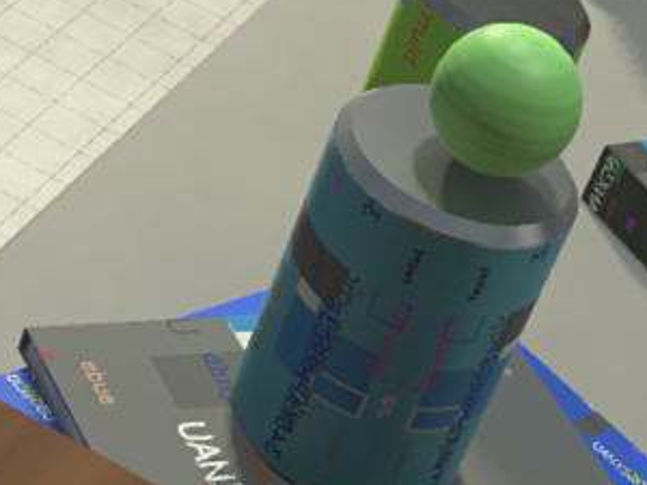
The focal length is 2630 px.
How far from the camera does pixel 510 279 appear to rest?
0.733 m

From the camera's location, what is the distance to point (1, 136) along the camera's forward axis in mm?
2359

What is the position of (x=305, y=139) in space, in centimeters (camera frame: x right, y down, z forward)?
(-0.7, -4.0, 101.8)

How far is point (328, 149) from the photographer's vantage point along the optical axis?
2.436 feet

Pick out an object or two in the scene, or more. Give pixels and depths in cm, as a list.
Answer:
- can (393, 307): 73.4 cm

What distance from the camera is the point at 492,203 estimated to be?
28.75 inches

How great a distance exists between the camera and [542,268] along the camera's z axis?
74.1 centimetres

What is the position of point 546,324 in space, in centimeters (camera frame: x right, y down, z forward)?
(8.2, 3.0, 97.0)

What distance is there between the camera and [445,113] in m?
0.722

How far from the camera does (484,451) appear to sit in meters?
0.824

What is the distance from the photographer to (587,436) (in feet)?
2.835
